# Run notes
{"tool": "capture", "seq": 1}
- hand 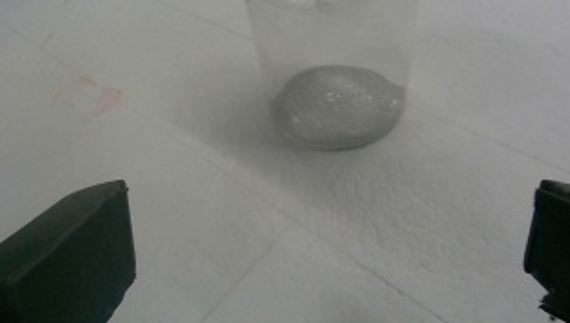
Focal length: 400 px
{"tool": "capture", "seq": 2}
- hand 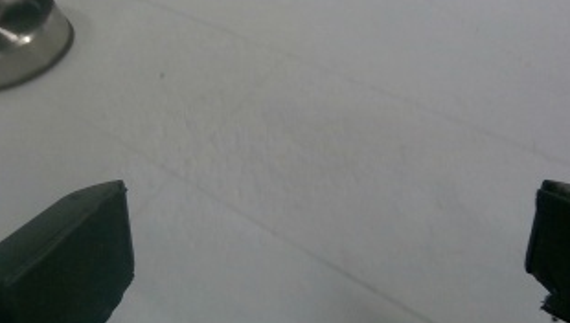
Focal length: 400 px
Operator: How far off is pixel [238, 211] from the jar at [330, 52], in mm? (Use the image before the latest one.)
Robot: 84 mm
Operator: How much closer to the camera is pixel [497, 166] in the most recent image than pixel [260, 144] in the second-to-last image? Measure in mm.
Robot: 44 mm
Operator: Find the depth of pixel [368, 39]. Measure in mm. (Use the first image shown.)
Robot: 167 mm
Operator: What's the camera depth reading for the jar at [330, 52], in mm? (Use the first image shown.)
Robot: 168 mm
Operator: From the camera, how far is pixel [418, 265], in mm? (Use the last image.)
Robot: 149 mm
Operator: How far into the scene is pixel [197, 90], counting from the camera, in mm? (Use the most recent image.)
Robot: 211 mm
